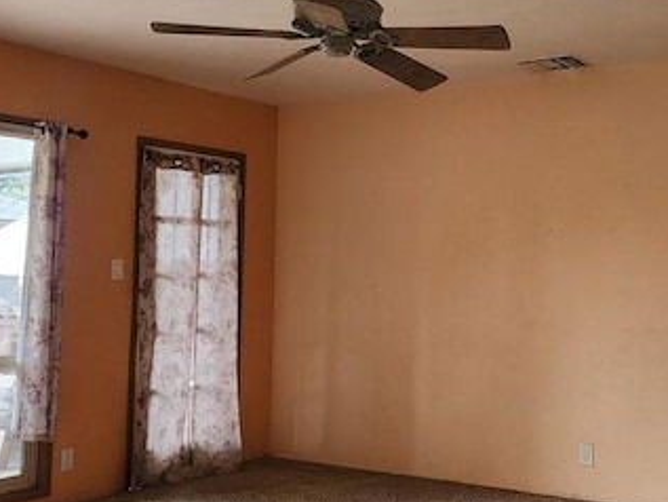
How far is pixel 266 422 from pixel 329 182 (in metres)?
1.75

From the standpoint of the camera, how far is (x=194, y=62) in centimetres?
508

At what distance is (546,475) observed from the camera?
511 centimetres

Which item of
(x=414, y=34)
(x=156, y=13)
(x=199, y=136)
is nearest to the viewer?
(x=414, y=34)

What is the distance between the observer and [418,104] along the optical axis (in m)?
5.72

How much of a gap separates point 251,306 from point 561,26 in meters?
3.06

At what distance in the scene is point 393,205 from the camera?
585cm

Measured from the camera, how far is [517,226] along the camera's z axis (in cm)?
528

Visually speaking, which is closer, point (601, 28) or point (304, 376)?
point (601, 28)

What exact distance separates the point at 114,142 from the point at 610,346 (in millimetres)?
3091

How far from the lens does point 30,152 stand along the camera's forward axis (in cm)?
495

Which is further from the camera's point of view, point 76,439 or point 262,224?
point 262,224

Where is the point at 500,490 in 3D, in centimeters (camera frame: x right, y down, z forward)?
(99, 141, 521)

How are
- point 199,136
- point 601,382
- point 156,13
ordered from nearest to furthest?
point 156,13 < point 601,382 < point 199,136

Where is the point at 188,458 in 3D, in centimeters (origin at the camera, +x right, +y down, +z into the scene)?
(-87, 126, 560)

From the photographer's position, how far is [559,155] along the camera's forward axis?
5.10 m

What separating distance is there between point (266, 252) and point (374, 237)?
0.86 meters

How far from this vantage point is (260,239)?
6.31 meters

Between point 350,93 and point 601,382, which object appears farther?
point 350,93

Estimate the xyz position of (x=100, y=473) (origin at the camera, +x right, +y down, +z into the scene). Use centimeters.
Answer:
(-130, 125, 524)

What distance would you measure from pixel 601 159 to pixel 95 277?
2.97m

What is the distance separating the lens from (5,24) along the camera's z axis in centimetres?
444

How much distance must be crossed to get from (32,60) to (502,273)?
2.91 m
